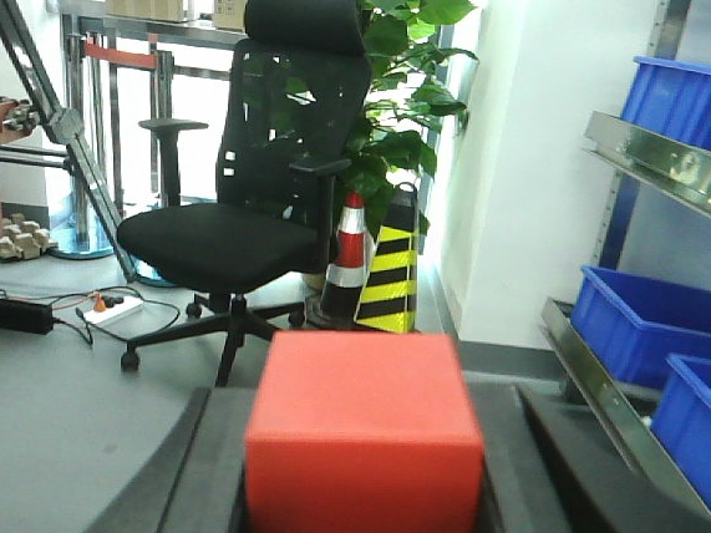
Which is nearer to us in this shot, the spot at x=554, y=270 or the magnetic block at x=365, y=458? the magnetic block at x=365, y=458
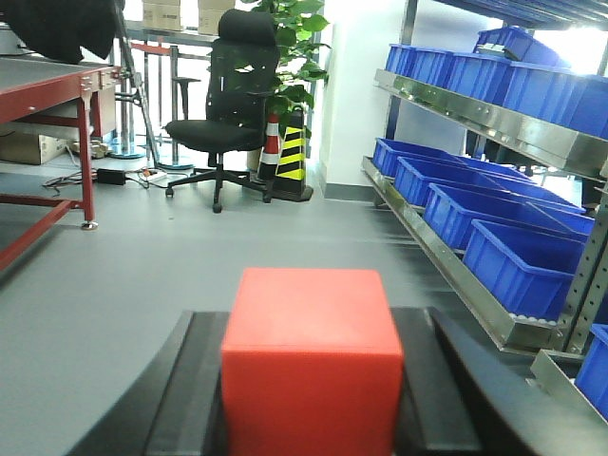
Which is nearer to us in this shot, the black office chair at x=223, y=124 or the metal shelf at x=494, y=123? the metal shelf
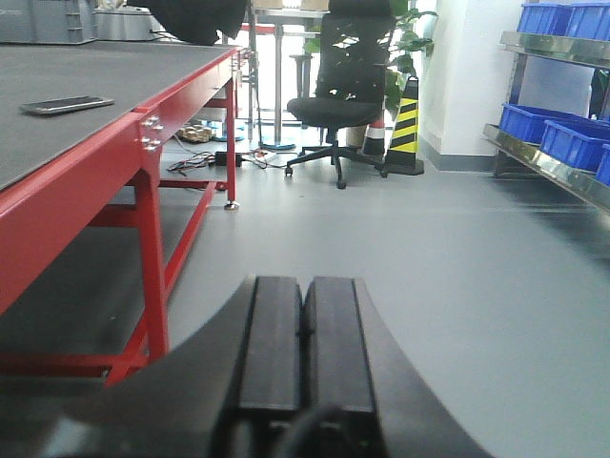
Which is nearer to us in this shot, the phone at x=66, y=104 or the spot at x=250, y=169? the phone at x=66, y=104
